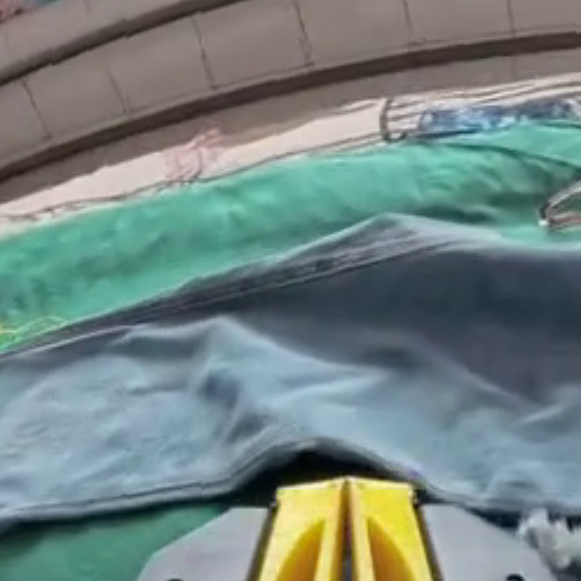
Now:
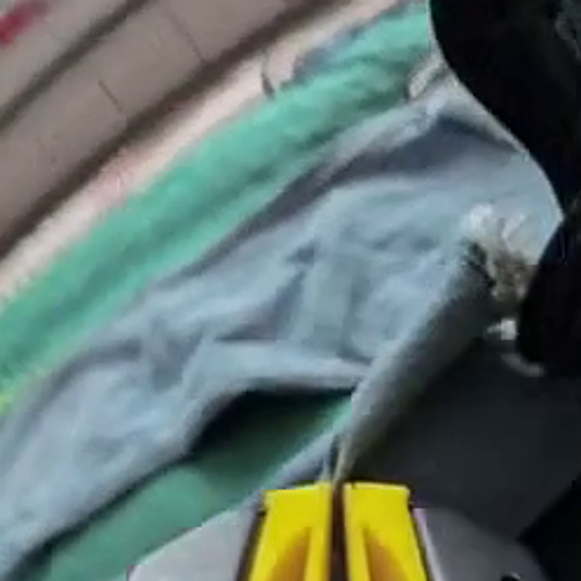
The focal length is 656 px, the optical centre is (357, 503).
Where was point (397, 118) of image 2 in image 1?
[531, 228]
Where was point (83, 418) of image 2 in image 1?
[106, 402]
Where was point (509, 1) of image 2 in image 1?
out of view
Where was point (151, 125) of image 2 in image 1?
[230, 108]
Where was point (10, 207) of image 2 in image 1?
[61, 128]
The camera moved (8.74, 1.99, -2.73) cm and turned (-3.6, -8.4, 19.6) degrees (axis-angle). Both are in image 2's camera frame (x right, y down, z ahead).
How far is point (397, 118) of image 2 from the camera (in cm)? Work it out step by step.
In image 1: (531, 228)
Lens distortion: too large to triangulate
Depth ≈ 45.5 cm
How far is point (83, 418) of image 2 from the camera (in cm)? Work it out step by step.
In image 1: (106, 402)
Lens distortion: too large to triangulate
Depth ≈ 52.1 cm
